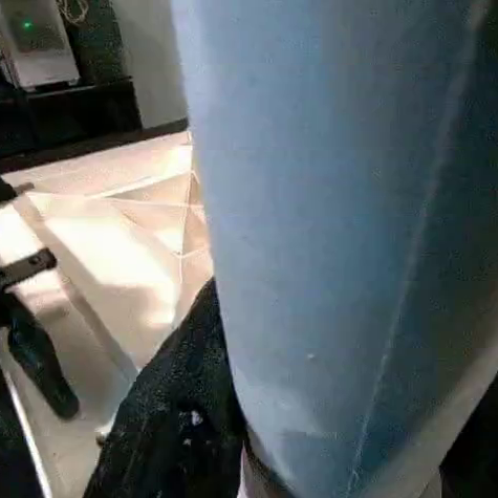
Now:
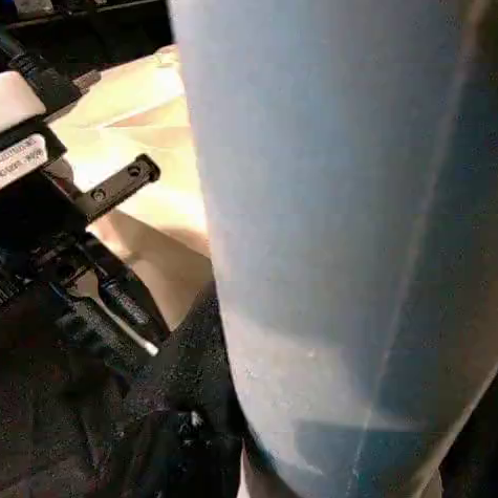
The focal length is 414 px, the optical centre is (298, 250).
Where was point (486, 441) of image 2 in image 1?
on the gripper
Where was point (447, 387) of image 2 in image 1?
on the gripper
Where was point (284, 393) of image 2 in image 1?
moved
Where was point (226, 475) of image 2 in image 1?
on the gripper
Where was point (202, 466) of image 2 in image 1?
on the gripper
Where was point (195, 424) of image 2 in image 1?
on the gripper
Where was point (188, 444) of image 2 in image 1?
on the gripper
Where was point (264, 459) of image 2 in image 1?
on the gripper
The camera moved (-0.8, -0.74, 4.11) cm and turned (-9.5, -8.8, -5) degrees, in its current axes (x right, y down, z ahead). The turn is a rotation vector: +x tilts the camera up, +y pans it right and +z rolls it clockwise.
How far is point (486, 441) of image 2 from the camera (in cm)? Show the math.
Match in image 1: it moves with the camera, so can't triangulate
Estimated depth ~ 7.5 cm
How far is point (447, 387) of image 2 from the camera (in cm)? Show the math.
Match in image 1: it moves with the camera, so can't triangulate
Estimated depth ~ 6.3 cm
